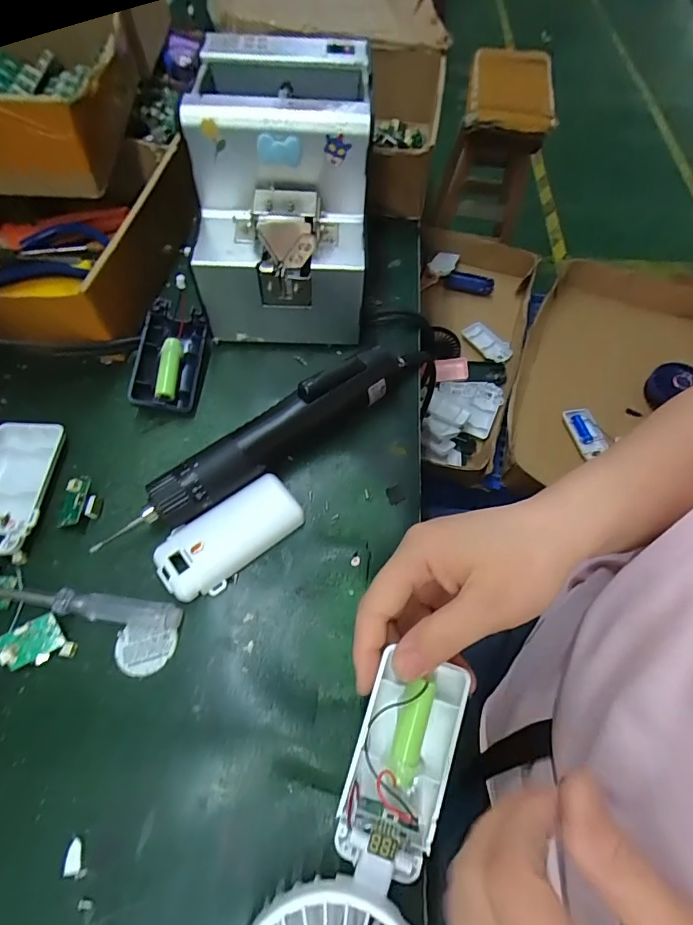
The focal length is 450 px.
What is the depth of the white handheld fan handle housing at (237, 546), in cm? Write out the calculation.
Opposite edges: (164, 587), (287, 488)
Actual size across the view ≈ 10.1 cm
Size in the image = √((287 − 164)² + (587 − 488)²) = 158 px
Depth = focal length × actual size ÷ size in the image = 450 × 10.1 ÷ 158 = 28.8 cm
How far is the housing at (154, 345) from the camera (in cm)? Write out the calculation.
Opposite edges: (165, 300), (140, 408)
Actual size across the view ≈ 8.6 cm
Size in the image = √((165 − 140)² + (408 − 300)²) = 111 px
Depth = focal length × actual size ÷ size in the image = 450 × 8.6 ÷ 111 = 34.9 cm
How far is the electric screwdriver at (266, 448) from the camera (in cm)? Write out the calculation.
Opposite edges: (89, 552), (397, 355)
Actual size across the view ≈ 25.1 cm
Size in the image = √((397 − 89)² + (552 − 355)²) = 366 px
Depth = focal length × actual size ÷ size in the image = 450 × 25.1 ÷ 366 = 30.9 cm
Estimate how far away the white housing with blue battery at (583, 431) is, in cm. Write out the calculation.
Opposite edges: (571, 409), (598, 455)
Actual size across the view ≈ 8.6 cm
Size in the image = √((598 − 571)² + (455 − 409)²) = 53 px
Depth = focal length × actual size ÷ size in the image = 450 × 8.6 ÷ 53 = 73.0 cm
